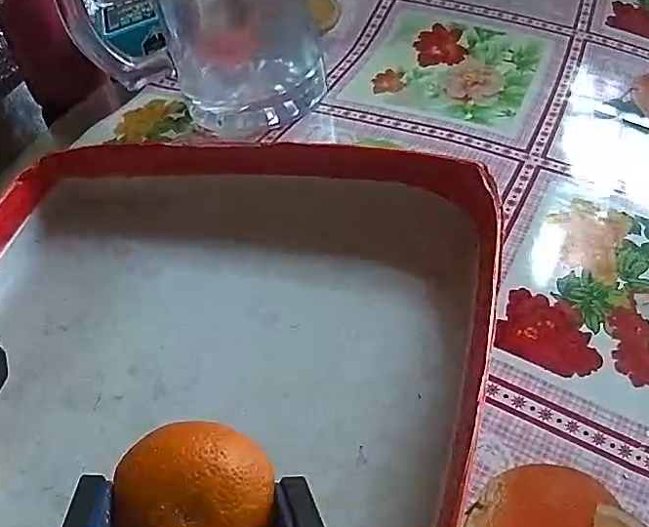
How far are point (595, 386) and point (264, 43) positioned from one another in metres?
0.211

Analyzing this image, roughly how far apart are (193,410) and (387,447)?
63mm

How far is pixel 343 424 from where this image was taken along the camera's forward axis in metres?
0.177

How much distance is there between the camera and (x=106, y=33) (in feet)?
1.193

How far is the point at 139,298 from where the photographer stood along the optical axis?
0.224m

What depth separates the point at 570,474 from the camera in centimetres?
15.8

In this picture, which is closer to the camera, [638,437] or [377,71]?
[638,437]

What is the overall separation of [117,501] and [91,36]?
0.247 metres

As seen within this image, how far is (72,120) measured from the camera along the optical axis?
0.362m

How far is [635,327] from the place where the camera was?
192mm

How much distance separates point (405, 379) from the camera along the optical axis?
0.186m

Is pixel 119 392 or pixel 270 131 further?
pixel 270 131

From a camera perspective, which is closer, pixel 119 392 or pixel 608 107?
pixel 119 392

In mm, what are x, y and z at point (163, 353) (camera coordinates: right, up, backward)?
(-56, -32, -204)

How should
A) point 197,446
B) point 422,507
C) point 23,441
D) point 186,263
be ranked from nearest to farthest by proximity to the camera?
1. point 197,446
2. point 422,507
3. point 23,441
4. point 186,263

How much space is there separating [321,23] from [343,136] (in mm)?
111

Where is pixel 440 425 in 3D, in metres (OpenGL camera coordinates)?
(0.035, -0.046, -0.171)

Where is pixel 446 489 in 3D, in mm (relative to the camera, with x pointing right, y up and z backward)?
(34, -58, -149)

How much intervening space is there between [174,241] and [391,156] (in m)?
0.095

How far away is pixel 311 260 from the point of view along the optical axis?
22.7cm

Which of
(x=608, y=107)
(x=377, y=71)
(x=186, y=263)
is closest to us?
(x=186, y=263)

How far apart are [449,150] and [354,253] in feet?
0.269

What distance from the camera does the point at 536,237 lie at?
22.7cm
